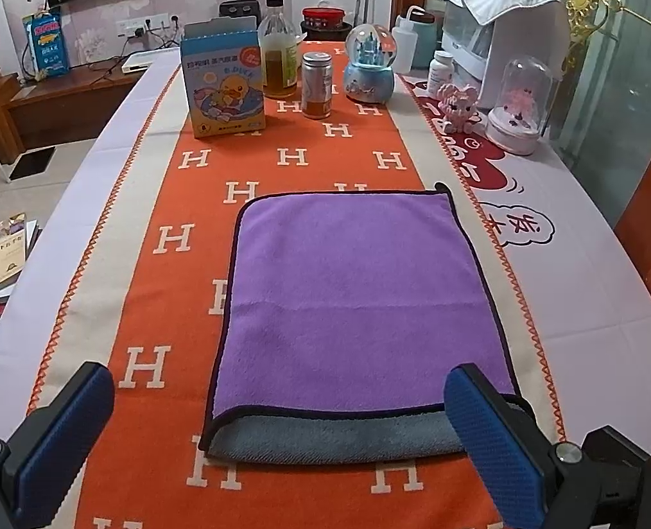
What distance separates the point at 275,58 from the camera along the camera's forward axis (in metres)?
0.656

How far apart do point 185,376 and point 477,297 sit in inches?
12.46

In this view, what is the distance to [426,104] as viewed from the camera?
74.3 centimetres

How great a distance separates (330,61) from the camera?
0.598 m

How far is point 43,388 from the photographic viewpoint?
0.307 metres

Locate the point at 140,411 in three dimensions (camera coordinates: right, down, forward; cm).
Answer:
(-16.3, 13.5, 31.0)

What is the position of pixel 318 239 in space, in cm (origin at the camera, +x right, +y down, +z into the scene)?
(-0.8, -2.9, 46.1)

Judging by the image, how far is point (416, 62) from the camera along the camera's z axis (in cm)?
85.5

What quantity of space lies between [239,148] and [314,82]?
0.175 meters

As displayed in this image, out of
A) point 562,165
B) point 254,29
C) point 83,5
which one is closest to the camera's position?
point 254,29

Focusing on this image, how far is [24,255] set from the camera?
2.095 feet

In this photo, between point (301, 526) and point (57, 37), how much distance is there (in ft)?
8.761

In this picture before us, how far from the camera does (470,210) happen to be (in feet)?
1.725

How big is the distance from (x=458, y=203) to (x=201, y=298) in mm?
367

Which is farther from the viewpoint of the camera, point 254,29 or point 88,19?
point 88,19

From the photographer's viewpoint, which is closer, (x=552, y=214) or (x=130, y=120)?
(x=552, y=214)

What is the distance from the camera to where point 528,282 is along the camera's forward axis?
1.461 feet

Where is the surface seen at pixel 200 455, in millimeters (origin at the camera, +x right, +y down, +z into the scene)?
(-100, 162, 292)

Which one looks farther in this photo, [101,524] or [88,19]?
[88,19]

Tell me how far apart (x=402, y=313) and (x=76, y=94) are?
221.0 cm

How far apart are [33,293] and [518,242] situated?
2.059ft

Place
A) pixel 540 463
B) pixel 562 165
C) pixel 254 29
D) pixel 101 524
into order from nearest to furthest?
pixel 540 463, pixel 101 524, pixel 254 29, pixel 562 165

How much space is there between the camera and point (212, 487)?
0.902 feet
